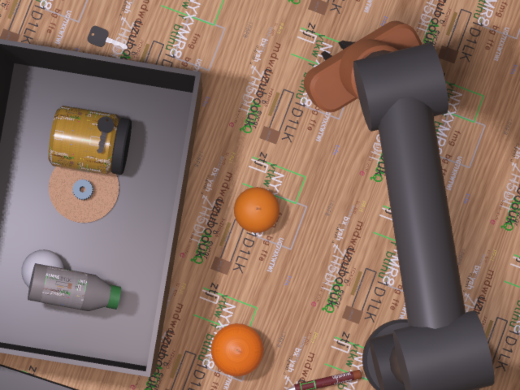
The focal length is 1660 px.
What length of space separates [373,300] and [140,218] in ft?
1.073

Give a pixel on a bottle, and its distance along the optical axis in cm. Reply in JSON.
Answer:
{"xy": [71, 288], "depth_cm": 210.1}

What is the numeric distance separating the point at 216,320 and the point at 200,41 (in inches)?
14.70

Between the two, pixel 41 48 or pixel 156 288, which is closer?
pixel 41 48

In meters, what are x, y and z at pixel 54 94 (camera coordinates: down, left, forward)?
(-0.134, 0.275, 2.213)

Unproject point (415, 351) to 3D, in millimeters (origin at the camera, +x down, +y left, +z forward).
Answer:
(162, -161, 1722)

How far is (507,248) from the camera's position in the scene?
87.18 inches

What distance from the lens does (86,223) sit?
7.224ft

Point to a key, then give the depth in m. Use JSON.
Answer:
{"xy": [104, 131], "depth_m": 2.124}

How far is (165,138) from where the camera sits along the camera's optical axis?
7.257 ft

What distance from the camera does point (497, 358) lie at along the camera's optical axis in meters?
2.204

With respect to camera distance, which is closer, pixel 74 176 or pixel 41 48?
pixel 41 48

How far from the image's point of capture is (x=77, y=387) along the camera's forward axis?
219.0cm

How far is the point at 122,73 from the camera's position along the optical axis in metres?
2.139

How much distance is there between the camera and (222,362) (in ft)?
7.027

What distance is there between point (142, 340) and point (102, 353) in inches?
2.18

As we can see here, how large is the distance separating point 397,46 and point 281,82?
0.280m

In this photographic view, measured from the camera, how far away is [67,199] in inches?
86.60
